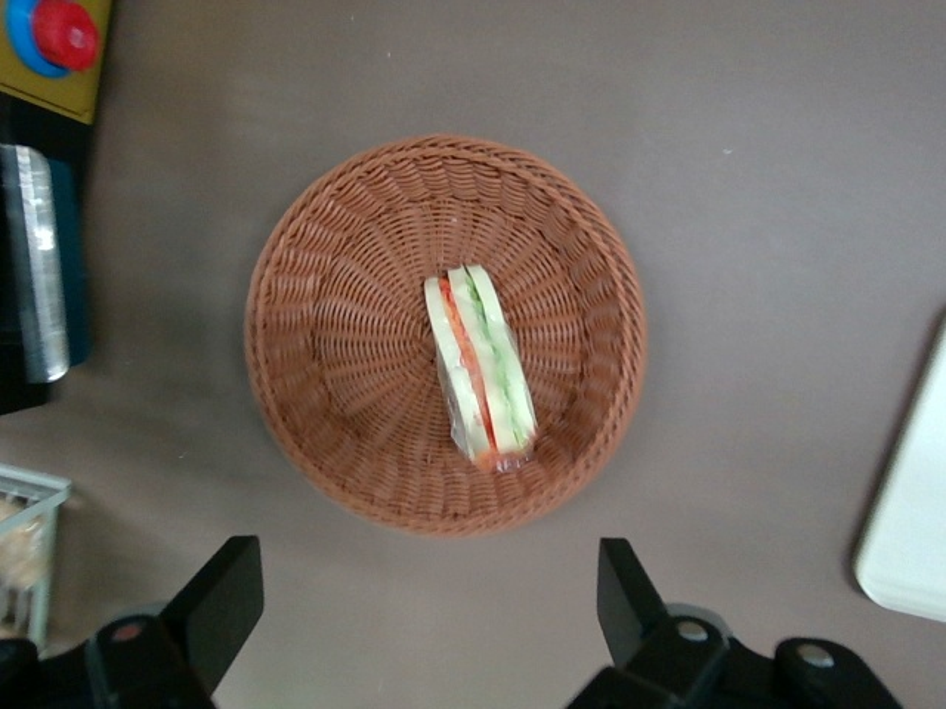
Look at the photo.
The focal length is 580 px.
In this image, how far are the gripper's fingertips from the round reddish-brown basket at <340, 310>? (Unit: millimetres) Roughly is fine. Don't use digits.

three hundred twenty-five millimetres

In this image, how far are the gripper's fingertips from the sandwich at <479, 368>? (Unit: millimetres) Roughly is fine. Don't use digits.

two hundred twenty millimetres

